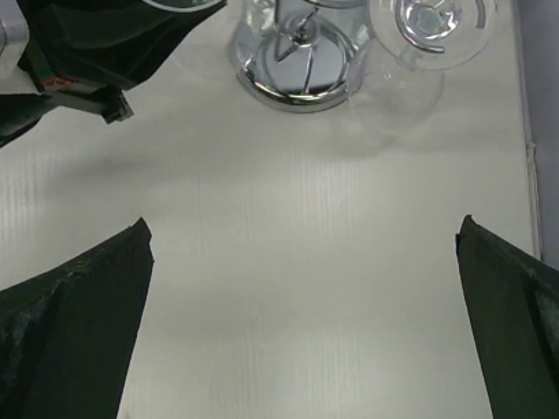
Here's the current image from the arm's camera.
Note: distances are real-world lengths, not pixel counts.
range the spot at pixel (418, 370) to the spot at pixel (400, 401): 3.3 cm.
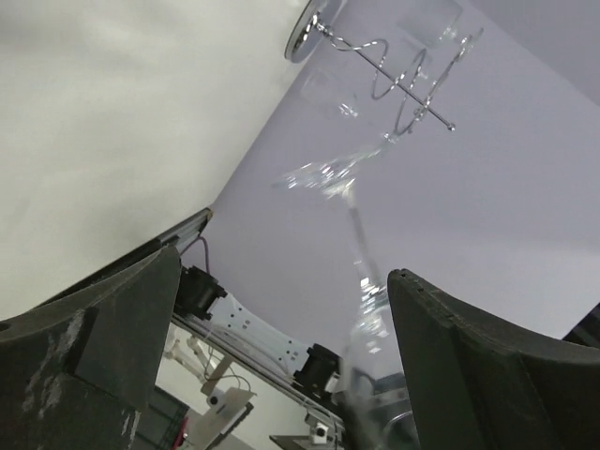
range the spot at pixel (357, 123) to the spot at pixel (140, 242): 57.2 cm.
